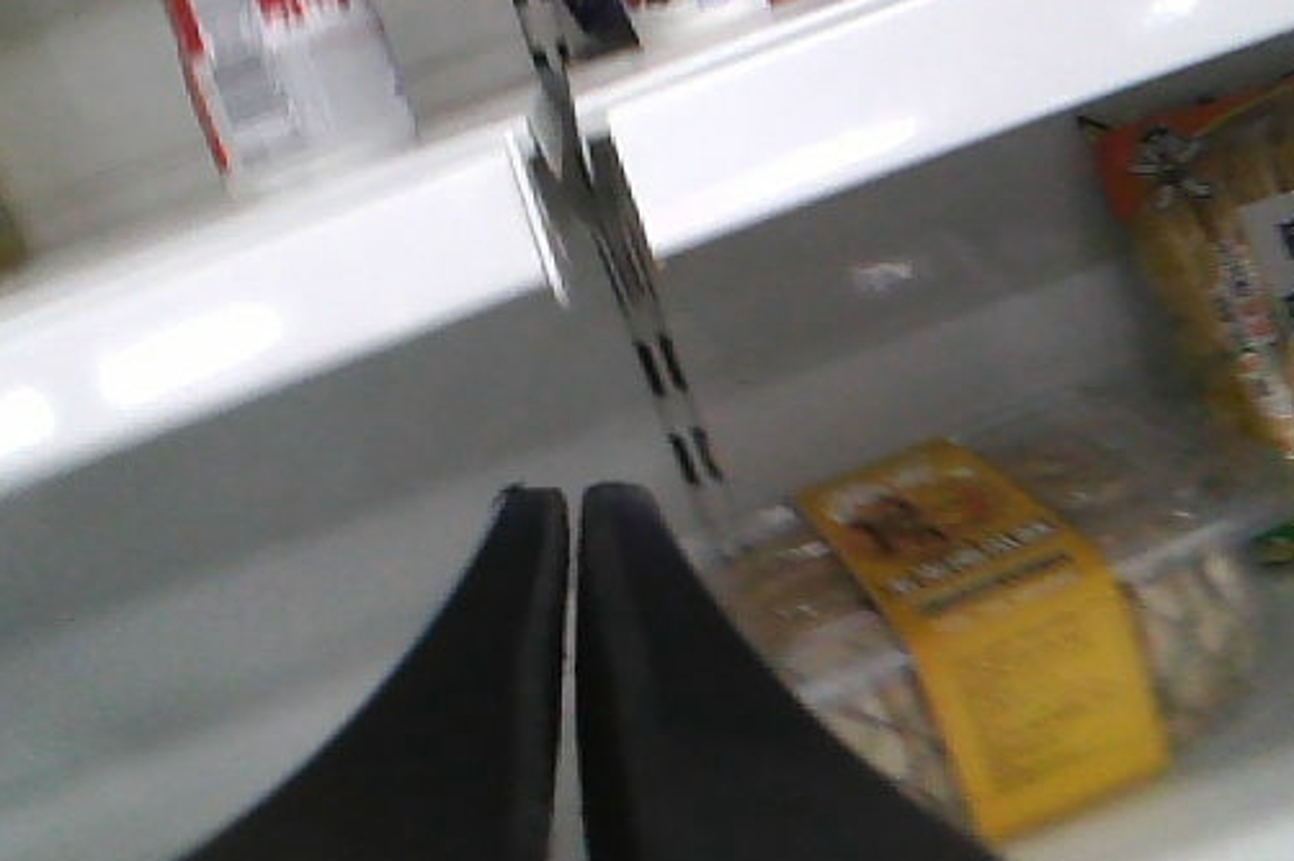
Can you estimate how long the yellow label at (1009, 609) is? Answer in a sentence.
It's about 148 mm long.

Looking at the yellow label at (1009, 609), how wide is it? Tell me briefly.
70 mm or so.

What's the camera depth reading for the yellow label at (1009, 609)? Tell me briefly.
Roughly 424 mm from the viewpoint.

